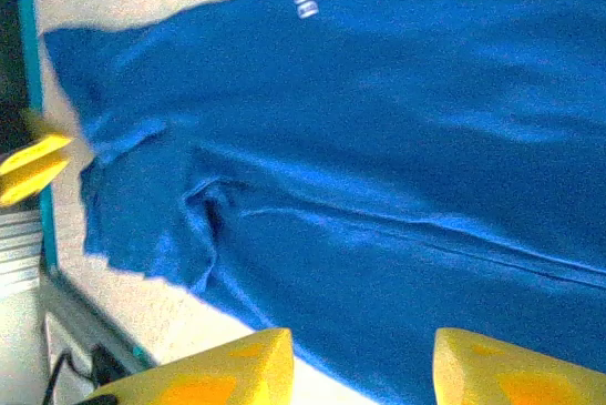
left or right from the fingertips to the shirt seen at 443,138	right
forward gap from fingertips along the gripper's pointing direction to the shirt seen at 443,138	4.5 in
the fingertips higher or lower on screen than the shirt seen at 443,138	lower
